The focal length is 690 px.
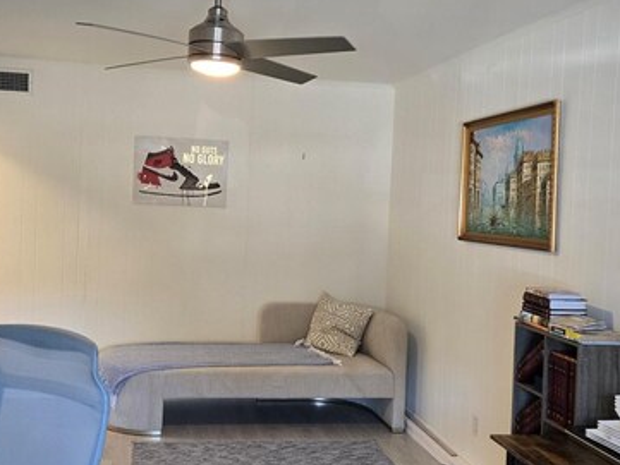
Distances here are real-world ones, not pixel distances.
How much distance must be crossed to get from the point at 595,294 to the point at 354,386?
217 cm

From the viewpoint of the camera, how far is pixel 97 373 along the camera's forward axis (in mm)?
1746

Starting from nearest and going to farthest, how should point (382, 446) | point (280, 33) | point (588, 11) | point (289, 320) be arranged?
1. point (588, 11)
2. point (280, 33)
3. point (382, 446)
4. point (289, 320)

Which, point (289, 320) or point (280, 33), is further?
point (289, 320)

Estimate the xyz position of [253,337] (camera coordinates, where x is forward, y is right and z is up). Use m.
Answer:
(5.59, -0.46, -0.85)

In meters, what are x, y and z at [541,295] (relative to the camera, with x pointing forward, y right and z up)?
(3.11, 1.01, -0.28)

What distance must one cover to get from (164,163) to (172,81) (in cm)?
65

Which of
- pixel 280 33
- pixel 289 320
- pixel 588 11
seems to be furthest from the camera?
pixel 289 320

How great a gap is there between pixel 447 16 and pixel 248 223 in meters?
2.57

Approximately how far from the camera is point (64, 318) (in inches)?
206

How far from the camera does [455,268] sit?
14.6 ft

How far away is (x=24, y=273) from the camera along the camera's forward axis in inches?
202

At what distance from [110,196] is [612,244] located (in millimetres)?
3636

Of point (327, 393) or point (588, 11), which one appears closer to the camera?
point (588, 11)

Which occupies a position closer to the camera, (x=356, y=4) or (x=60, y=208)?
(x=356, y=4)

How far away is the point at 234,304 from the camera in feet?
18.2

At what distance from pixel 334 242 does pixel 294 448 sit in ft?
5.97

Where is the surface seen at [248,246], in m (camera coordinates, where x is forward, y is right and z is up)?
(5.57, -0.50, -0.11)

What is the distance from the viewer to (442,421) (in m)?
4.60

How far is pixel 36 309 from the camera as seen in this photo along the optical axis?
517 centimetres

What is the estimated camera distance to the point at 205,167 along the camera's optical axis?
5.45 meters

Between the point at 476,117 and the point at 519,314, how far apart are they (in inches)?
53.6

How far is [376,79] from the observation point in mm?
5487
